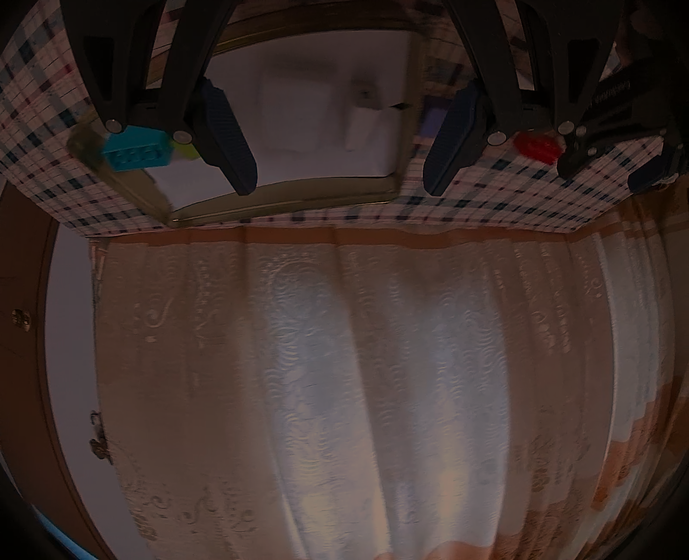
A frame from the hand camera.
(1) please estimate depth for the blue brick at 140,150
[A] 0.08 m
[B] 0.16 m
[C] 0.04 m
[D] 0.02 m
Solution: B
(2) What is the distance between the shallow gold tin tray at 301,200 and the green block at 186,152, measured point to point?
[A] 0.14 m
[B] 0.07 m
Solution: A
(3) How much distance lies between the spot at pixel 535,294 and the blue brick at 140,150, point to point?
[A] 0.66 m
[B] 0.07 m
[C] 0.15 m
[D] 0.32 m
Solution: A
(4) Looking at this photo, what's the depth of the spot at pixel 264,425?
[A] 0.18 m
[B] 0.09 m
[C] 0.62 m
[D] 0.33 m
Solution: D
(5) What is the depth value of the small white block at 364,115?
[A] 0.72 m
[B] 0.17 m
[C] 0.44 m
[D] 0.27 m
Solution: B
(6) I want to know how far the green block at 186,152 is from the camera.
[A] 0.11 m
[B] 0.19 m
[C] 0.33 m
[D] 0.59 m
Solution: B
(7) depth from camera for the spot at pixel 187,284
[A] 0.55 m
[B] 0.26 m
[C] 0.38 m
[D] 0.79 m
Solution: C
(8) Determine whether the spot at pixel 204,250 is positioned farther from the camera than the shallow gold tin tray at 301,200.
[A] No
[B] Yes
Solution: B
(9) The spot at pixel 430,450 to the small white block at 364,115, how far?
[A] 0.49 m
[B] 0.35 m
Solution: A
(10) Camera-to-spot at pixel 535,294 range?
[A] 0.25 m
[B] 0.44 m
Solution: B
